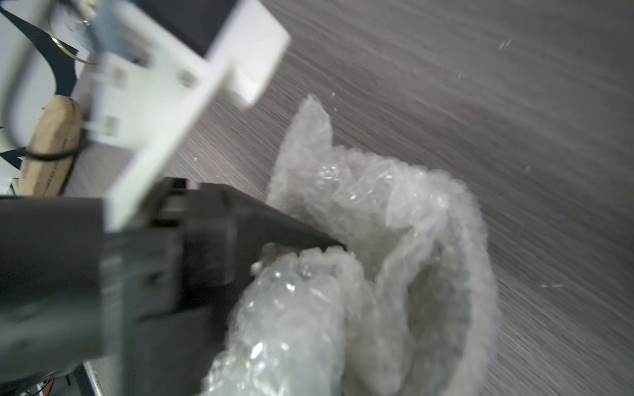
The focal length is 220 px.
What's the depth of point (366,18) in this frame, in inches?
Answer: Approximately 6.8 inches
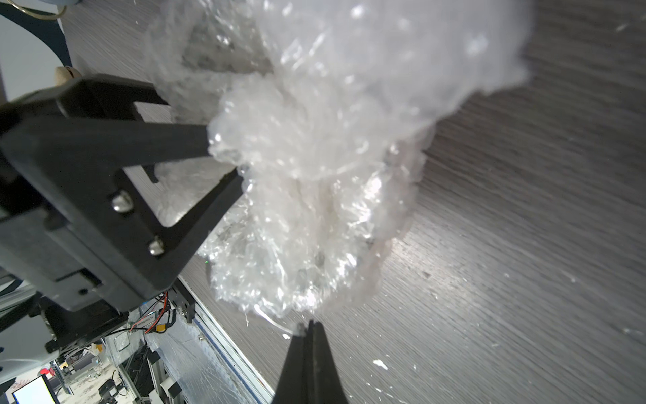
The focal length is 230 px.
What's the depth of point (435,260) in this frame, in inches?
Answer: Approximately 4.9 inches
